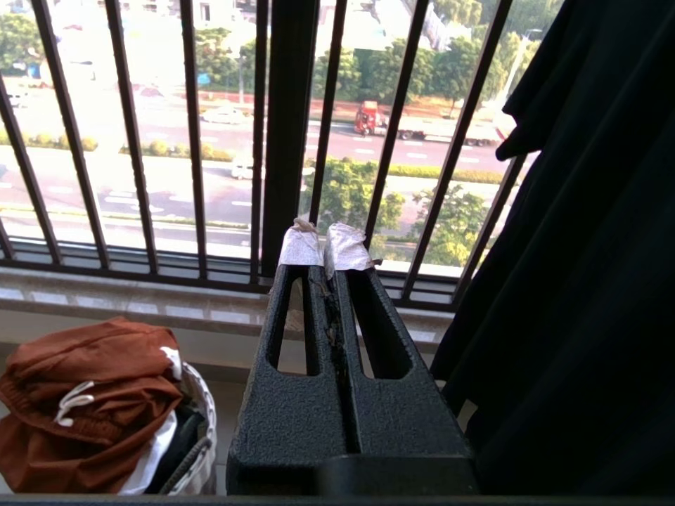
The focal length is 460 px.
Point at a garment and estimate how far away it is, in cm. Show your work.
Position in the image: (73, 445)
Opposite edges: (5, 405), (177, 405)
Size in the image = 177 - 5 = 172 px
True size: about 27.1 cm
Depth = focal length * true size / size in the image = 460 * 27.1 / 172 = 72.5 cm
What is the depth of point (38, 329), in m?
1.258
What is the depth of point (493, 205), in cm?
99.9
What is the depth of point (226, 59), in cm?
80.5
